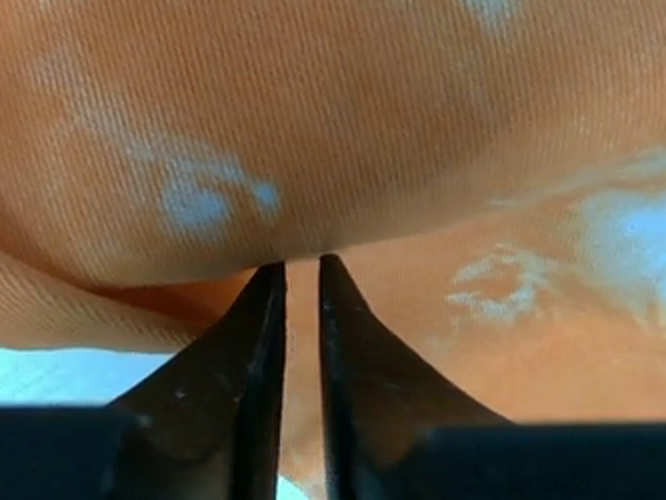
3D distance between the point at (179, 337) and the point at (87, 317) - 0.7 inches.
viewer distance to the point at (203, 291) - 5.5 inches.
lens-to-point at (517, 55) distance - 4.3 inches.
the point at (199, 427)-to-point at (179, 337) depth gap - 2.7 inches.
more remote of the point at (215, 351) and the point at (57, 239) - The point at (57, 239).
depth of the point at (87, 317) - 5.2 inches.
